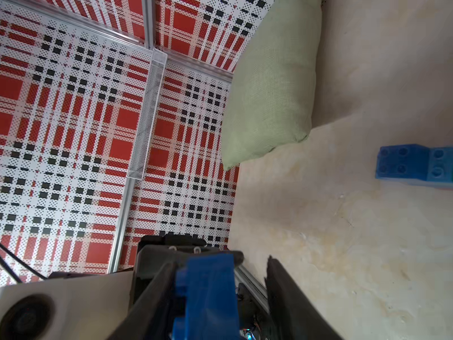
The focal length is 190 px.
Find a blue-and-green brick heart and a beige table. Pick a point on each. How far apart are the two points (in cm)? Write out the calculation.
Blue-and-green brick heart: at (431, 167), depth ≈ 18.1 cm
Beige table: at (357, 250), depth ≈ 30.5 cm
Offset in the image plane ≈ 12.6 cm
Depth offset = 30.5 - 18.1 = 12.4 cm
Straight-line distance = √(offset in the image plane² + depth offset²) = √(12.6² + 12.4²) = 17.7 cm
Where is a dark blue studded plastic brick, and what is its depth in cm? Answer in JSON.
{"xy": [207, 294], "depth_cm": 7.4}
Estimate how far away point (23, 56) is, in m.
0.644
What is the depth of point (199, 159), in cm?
82.9
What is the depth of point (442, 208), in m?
0.224
